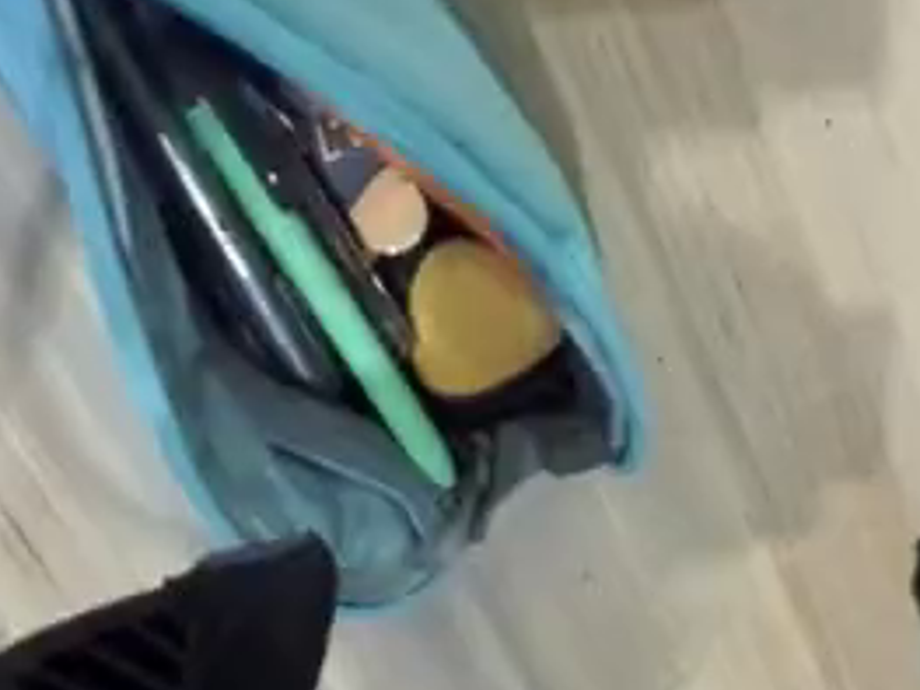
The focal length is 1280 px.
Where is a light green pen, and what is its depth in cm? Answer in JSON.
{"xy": [278, 222], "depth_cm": 30.2}
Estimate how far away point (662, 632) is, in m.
0.41
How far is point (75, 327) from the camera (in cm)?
35.0
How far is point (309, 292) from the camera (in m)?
0.31
